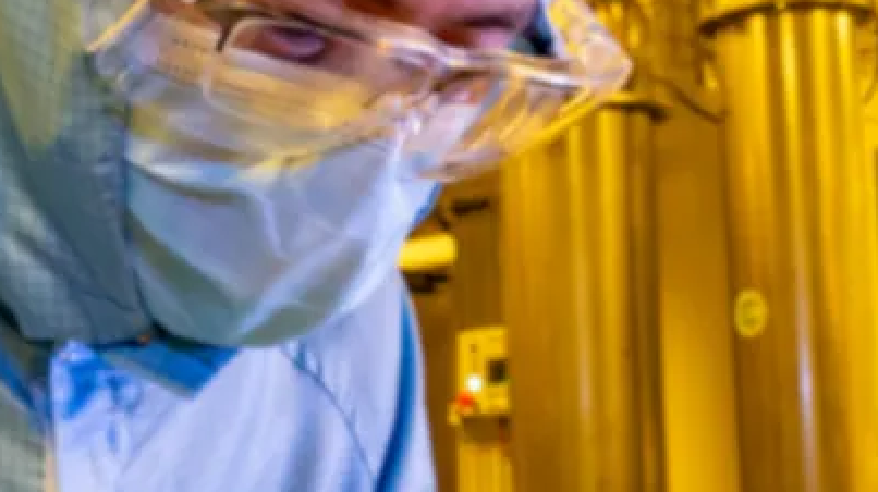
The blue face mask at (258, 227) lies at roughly 4.0 feet from the camera.
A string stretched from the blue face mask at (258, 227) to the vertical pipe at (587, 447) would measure 6.0 feet.
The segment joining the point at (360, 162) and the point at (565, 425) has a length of 5.9 feet.
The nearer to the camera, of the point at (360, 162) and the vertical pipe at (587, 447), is the point at (360, 162).
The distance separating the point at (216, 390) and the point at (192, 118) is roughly 0.7 feet.
